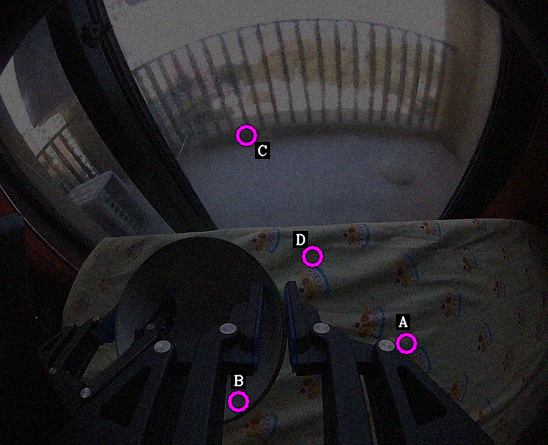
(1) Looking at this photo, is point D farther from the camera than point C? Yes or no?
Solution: no
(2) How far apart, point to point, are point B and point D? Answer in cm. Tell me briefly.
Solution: Point D lies at a distance from point B of about 18.6 centimetres.
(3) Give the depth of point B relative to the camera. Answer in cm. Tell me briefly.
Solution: The distance from the camera to point B is 9.0 centimetres.
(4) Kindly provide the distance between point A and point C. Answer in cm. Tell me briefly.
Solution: The straight-line distance between point A and point C is 43.0 centimetres.
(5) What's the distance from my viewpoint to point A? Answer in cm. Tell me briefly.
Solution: The depth of point A is 17.2 centimetres.
